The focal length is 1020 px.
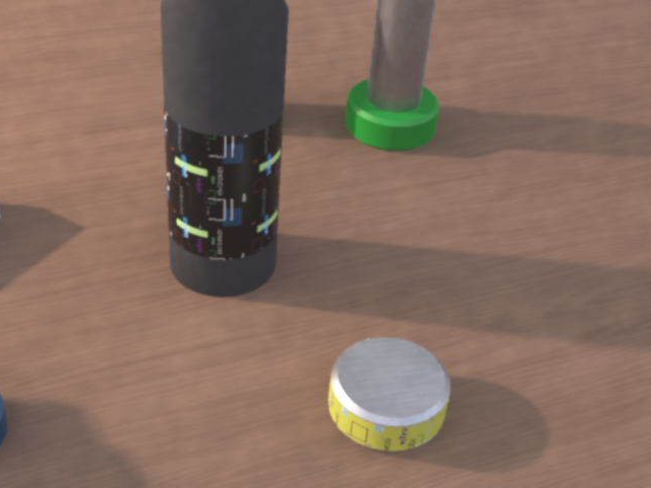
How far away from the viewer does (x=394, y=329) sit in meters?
0.81

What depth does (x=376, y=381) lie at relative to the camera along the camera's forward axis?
0.71m

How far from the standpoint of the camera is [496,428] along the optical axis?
2.410 feet

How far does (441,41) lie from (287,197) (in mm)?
359

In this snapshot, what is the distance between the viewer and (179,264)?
2.684 feet

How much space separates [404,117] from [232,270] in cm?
27.2

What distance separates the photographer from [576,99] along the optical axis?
3.611ft

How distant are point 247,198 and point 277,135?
5.2 centimetres

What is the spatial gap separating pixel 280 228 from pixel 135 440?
257mm

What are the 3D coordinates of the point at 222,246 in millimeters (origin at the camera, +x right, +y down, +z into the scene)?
(-79, 2, 787)

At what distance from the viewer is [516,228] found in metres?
0.92

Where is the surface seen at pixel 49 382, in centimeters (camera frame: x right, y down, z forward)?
(-19.9, 10.0, 74.0)

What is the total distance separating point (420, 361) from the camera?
0.73m

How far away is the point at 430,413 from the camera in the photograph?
0.70 metres

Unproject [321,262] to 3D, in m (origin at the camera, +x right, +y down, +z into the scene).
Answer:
(-0.003, 0.016, 0.862)

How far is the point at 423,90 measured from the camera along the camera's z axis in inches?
40.26
